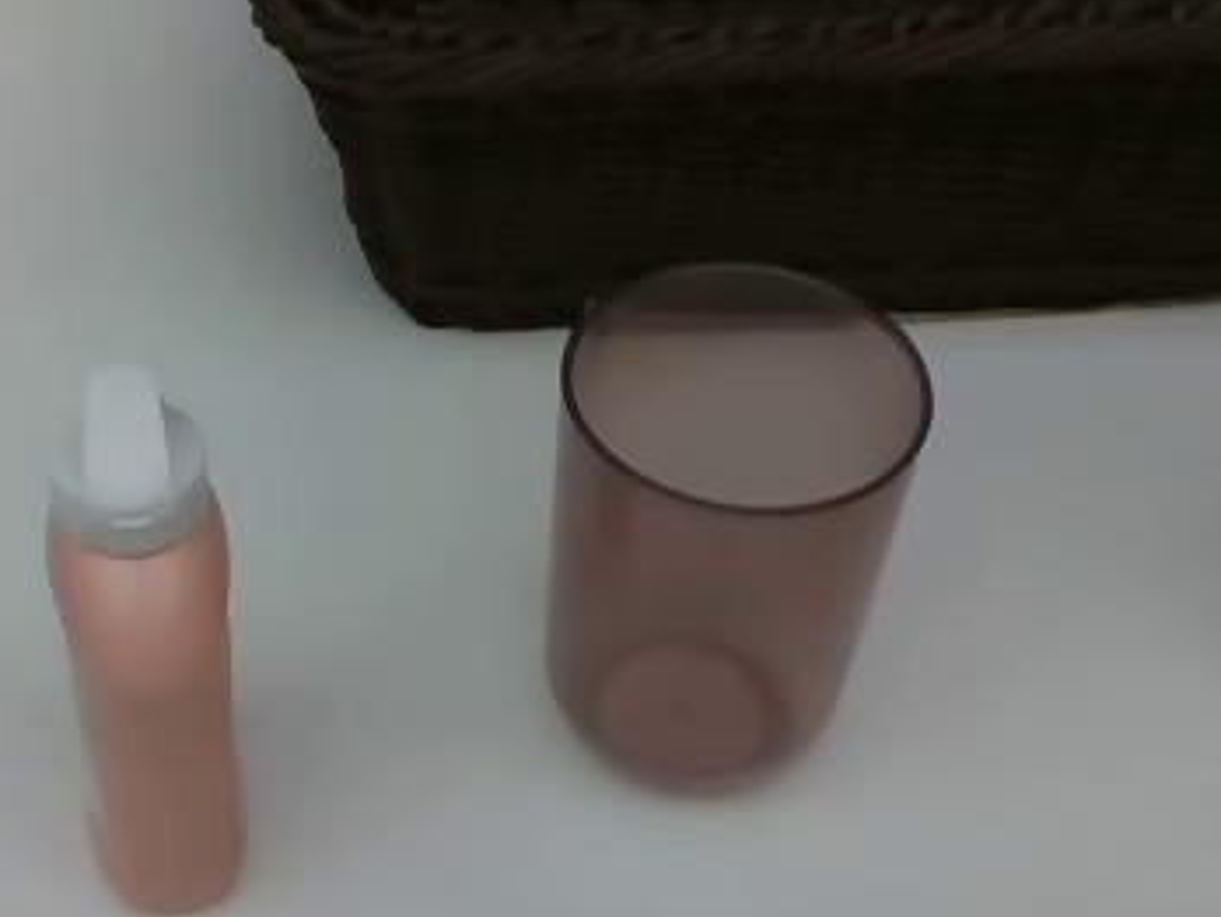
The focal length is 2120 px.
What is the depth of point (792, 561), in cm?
39.0
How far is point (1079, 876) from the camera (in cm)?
44.7
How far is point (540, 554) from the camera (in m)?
0.51
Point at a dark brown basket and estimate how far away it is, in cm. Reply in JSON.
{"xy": [914, 26], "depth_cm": 46.7}
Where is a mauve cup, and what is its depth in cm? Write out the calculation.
Pixel: (746, 411)
Endpoints: (620, 765), (786, 274)
Span in pixels = √((786 - 620)² + (765 - 274)²) = 518 px
Real span ≈ 10.8 cm
Distance from the camera = focal length × real span / span in pixels = 2120 × 10.8 / 518 = 44.2 cm
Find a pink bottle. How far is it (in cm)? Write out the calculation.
Pixel: (138, 537)
Endpoints: (68, 644), (229, 635)
Span in pixels = √((229 - 68)² + (644 - 635)²) = 161 px
Real span ≈ 2.9 cm
Distance from the camera = focal length × real span / span in pixels = 2120 × 2.9 / 161 = 38.2 cm
